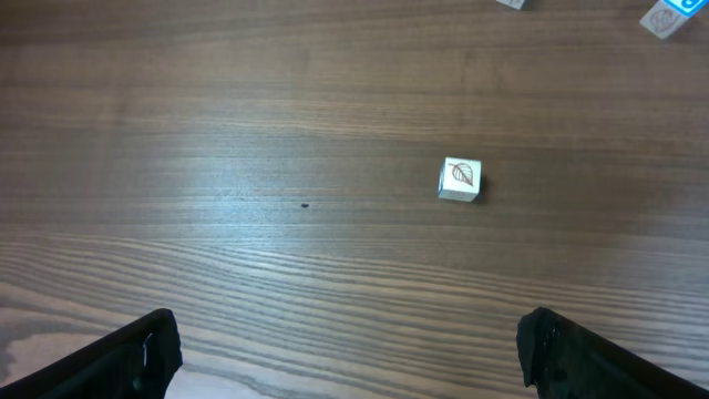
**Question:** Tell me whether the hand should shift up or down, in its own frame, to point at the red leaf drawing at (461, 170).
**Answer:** down

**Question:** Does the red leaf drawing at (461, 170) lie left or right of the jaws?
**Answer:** right

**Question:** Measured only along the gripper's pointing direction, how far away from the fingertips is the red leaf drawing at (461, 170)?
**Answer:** 8.5 inches

